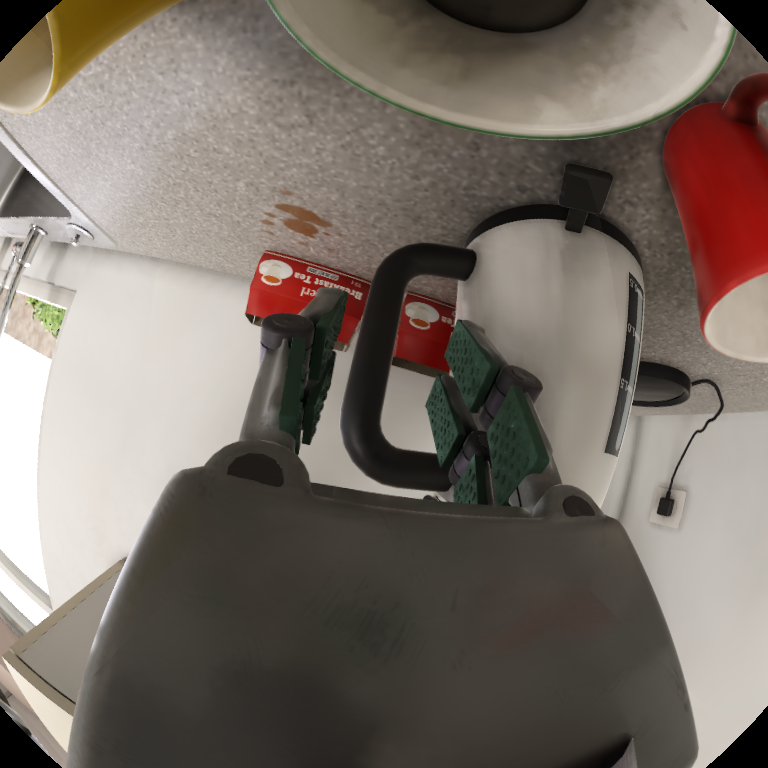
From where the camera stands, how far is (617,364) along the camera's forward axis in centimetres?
13.2

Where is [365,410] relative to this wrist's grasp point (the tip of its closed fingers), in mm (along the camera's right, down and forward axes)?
(-13, 20, 33)

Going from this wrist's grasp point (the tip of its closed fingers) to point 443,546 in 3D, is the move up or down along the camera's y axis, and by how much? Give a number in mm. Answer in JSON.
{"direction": "down", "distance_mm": 26}

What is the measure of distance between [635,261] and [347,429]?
216 mm

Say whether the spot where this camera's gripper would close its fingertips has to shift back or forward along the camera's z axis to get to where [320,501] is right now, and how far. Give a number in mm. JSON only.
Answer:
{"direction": "back", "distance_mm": 93}

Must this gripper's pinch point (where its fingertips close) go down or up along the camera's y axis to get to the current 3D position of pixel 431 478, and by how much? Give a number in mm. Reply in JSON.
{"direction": "down", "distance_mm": 60}

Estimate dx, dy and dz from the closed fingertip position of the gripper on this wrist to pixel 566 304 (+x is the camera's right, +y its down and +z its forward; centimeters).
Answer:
(9.4, -3.7, 0.8)

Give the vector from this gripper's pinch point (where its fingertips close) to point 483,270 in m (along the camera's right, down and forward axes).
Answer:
(0.060, -0.066, 0.047)

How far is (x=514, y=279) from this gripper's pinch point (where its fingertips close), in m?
0.094

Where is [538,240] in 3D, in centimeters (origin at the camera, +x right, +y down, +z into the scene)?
(9.1, -8.4, 14.7)

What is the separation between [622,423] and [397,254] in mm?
170

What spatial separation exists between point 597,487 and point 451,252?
0.556 feet

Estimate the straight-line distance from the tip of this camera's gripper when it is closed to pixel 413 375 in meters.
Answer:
0.337

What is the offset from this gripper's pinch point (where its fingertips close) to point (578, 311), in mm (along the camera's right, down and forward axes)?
(101, -33, 6)

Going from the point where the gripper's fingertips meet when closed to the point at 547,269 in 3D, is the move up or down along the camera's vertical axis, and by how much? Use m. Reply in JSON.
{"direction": "up", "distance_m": 0.058}

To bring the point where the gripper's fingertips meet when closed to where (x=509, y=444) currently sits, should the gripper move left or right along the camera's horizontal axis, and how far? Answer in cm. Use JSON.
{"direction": "right", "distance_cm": 3.1}

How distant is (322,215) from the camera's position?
0.760ft

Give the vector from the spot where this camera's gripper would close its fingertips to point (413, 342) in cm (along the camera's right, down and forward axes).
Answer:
(3.0, -4.1, 20.6)

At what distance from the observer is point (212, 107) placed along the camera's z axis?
11.3 cm

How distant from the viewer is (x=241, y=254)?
336 mm
